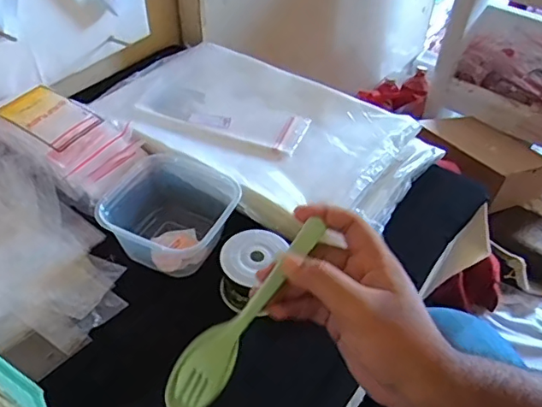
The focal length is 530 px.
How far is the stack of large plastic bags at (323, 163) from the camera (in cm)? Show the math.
Edge pixels: (111, 89), (401, 199)
Physical span ≈ 38.9 cm
Apparent span = √((401 - 111)² + (199 - 89)²) = 310 px
Distance from the camera = focal length × physical span / apparent span = 530 × 38.9 / 310 = 66.5 cm
